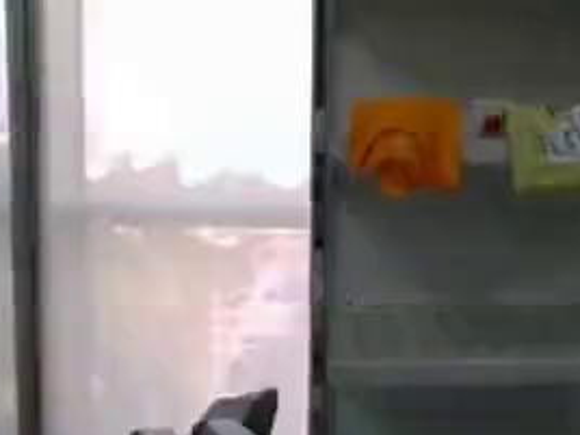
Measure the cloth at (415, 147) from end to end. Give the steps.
True span ~ 17.9 cm
Opposite edges: (349, 147), (462, 147)
Span in the image = 462 - 349 = 113 px
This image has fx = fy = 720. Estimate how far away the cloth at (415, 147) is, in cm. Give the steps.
Distance = focal length * true span / span in the image = 720 * 17.9 / 113 = 114.1 cm
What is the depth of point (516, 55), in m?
1.540
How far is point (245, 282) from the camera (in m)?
1.709
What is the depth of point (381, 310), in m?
1.481
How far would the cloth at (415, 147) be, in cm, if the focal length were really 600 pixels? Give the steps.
Distance = focal length * true span / span in the image = 600 * 17.9 / 113 = 95.0 cm
